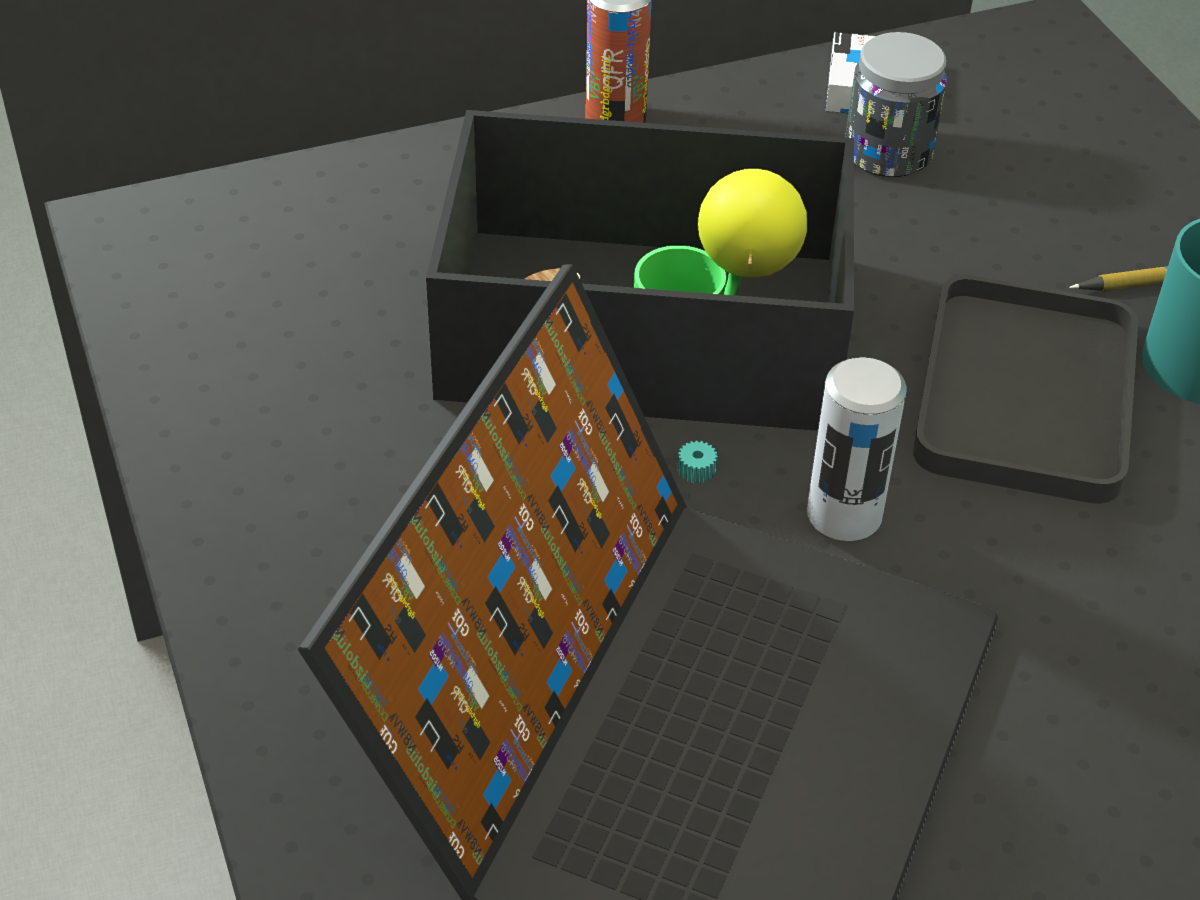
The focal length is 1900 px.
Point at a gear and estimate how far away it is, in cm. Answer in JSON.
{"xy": [697, 461], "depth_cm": 135.9}
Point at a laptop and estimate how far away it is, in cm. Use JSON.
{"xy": [633, 662], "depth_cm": 123.6}
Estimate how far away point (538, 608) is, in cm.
117.7
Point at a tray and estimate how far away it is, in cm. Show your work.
Pixel: (1029, 389)
Endpoints: (927, 370), (1132, 406)
Span in pixels = √((1132 - 927)² + (406 - 370)²) = 208 px
Actual span ≈ 15.3 cm
Depth = focal length × actual span / span in pixels = 1900 × 15.3 / 208 = 139.8 cm
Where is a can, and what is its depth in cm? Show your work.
Pixel: (855, 448)
Endpoints: (817, 443), (893, 455)
Span in pixels = √((893 - 817)² + (455 - 443)²) = 77 px
Actual span ≈ 5.1 cm
Depth = focal length × actual span / span in pixels = 1900 × 5.1 / 77 = 125.8 cm
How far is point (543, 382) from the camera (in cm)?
118.8
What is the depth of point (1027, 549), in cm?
132.7
